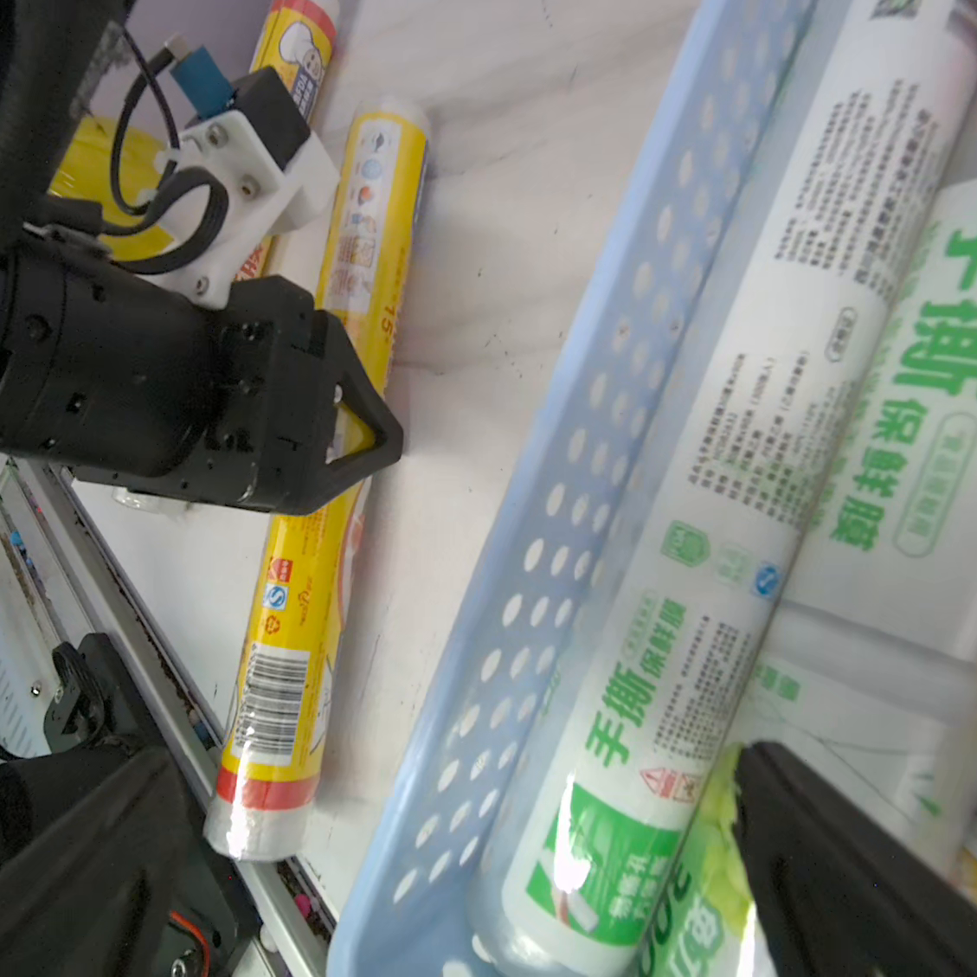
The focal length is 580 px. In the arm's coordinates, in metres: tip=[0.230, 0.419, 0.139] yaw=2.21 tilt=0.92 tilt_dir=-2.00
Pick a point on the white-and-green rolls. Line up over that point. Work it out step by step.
White-and-green rolls: at (711, 568)
Going straight down, the gripper lands at: (605, 729)
Offset right in the picture ~ 0.030 m
Offset up in the picture ~ 0.037 m
Picture right, in the arm's axes = (cos(yaw), sin(yaw)) = (cos(2.21), sin(2.21)) = (-0.597, 0.803)
Picture up, in the arm's axes = (-sin(yaw), cos(yaw)) = (-0.803, -0.597)
Move = offset right * picture right + offset up * picture up = 0.030 * (-0.597, 0.803) + 0.037 * (-0.803, -0.597) = (-0.048, 0.002) m
New position = tip + move = (0.230, 0.419) + (-0.048, 0.002) = (0.182, 0.421) m
Distance to move = sqrt((-0.048)**2 + 0.002**2) = 0.048 m
Lined up already (within 0.02 m)? 0.048 >= 0.02, so no
